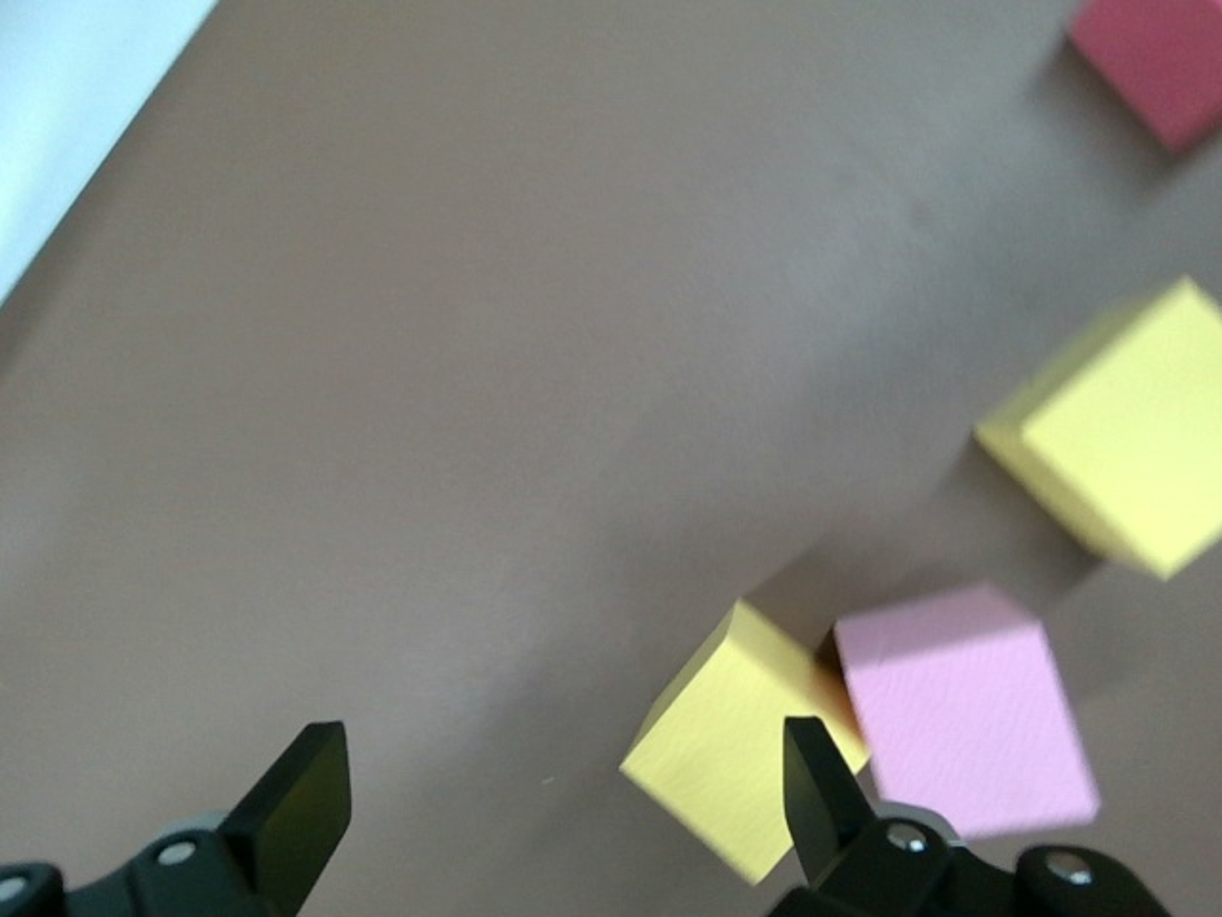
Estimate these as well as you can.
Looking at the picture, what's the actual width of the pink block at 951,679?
Maybe 0.06 metres.
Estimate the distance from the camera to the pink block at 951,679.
I'd estimate 0.23 metres.
